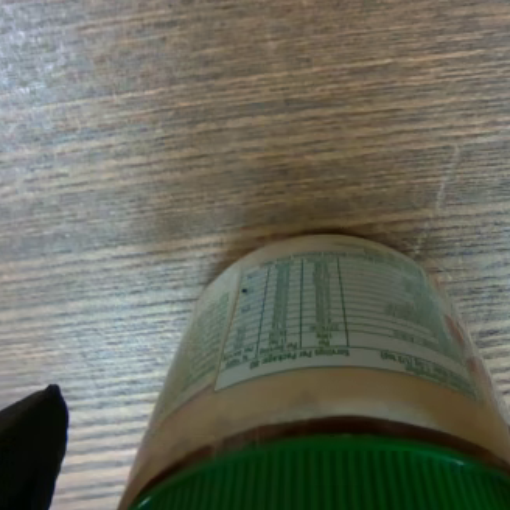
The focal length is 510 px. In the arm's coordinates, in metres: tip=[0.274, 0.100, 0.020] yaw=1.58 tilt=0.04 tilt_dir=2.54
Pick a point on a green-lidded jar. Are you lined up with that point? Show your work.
Green-lidded jar: at (330, 412)
Spot straight below the gripper: (306, 320)
Gap right in the picture: about 0.002 m
Gap up in the picture: about 0.020 m (measured parallel to the ground, though from here the point appears below the landing spot)
Picture right, in the arm's axes = (cos(yaw), sin(yaw)) = (cos(1.58), sin(1.58)) = (-0.009, 1.000)
Picture up, in the arm's axes = (-sin(yaw), cos(yaw)) = (-1.000, -0.009)
Move = gap right * picture right + gap up * picture up = 0.002 * (-0.009, 1.000) + 0.020 * (-1.000, -0.009) = (-0.020, 0.002) m
Target = tip + move = (0.274, 0.100) + (-0.020, 0.002) = (0.254, 0.102) m
Length of the move = sqrt((-0.020)^2 + 0.002^2) = 0.02010 m
Lined up (within 0.02 m)? 0.02010 >= 0.02, so no
